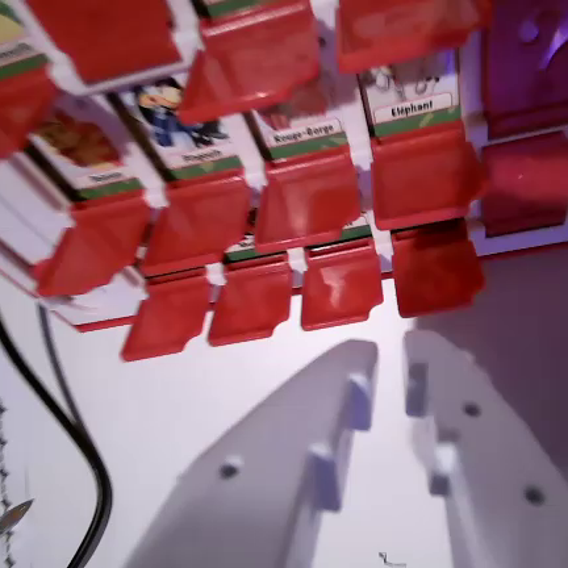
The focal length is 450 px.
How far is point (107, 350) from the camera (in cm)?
19.8
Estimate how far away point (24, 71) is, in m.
0.110
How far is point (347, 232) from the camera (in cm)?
16.1
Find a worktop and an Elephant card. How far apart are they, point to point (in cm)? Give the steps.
Worktop: pixel (562, 435), depth: about 17.6 cm
Elephant card: pixel (412, 105), depth: about 12.3 cm
Offset in the image plane: about 12.4 cm
Depth offset = 17.6 - 12.3 = 5.3 cm
Total distance = sqrt(offset in the image plane^2 + depth offset^2) = sqrt(12.4^2 + 5.3^2) = 13.5 cm
